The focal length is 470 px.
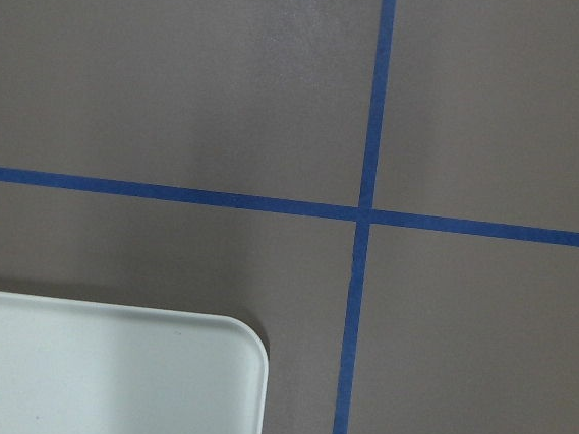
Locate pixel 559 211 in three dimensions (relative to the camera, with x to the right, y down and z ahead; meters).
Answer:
(0.194, -0.004, 0.341)

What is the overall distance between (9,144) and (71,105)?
53mm

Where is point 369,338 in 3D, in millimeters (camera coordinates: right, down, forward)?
(57, 87, 337)

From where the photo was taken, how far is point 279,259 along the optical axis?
1.099ft

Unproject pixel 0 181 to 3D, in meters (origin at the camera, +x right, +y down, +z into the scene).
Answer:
(-0.206, -0.025, 0.330)

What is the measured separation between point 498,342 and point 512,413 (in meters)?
0.052

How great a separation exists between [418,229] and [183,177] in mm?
172

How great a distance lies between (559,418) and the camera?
341 millimetres

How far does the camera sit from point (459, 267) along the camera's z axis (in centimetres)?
33.9

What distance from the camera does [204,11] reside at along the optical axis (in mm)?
334

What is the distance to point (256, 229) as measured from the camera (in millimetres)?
335

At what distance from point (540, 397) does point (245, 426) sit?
0.212 meters

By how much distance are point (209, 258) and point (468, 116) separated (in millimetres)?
212

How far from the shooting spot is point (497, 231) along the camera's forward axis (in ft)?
1.115

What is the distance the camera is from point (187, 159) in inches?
13.13

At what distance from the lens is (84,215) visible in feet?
1.086

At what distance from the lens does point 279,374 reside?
33.5 centimetres

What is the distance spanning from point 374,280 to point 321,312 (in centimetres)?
4.5
